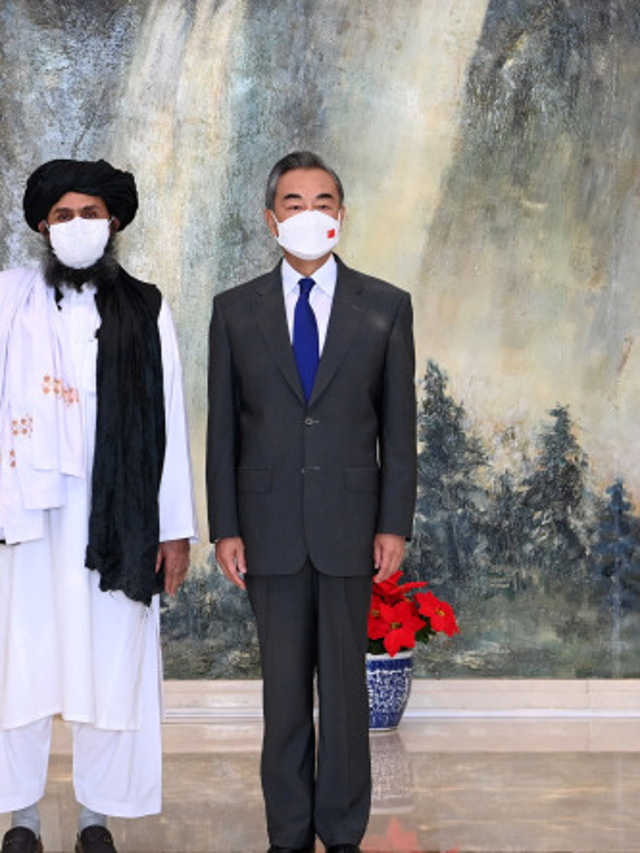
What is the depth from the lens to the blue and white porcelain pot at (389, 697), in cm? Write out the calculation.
Edge pixels: (388, 654), (388, 731)
Real size across the view: about 28.8 cm
Apparent size = 731 - 654 = 77 px
Focal length: about 1700 px
Depth = focal length * real size / apparent size = 1700 * 28.8 / 77 = 635.8 cm
